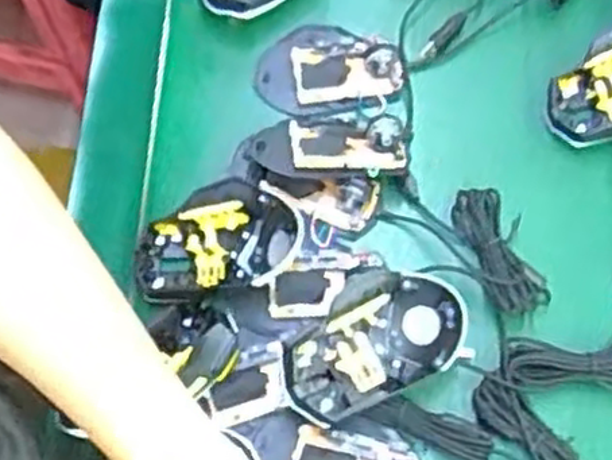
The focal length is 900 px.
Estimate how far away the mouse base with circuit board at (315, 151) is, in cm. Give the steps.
Endpoints: (243, 150), (407, 146)
Physical size ~ 11.6 cm
Size in the image = sqrt((407 - 243)**2 + (150 - 146)**2) = 164 px
Distance = focal length * physical size / size in the image = 900 * 11.6 / 164 = 63.7 cm
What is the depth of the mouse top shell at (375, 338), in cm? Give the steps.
Endpoints: (285, 381), (459, 294)
Physical size ~ 12.6 cm
Size in the image = sqrt((459 - 285)**2 + (381 - 294)**2) = 195 px
Distance = focal length * physical size / size in the image = 900 * 12.6 / 195 = 58.2 cm
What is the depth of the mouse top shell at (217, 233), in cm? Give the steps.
Endpoints: (142, 295), (292, 208)
Physical size ~ 11.7 cm
Size in the image = sqrt((292 - 142)**2 + (295 - 208)**2) = 173 px
Distance = focal length * physical size / size in the image = 900 * 11.7 / 173 = 60.9 cm
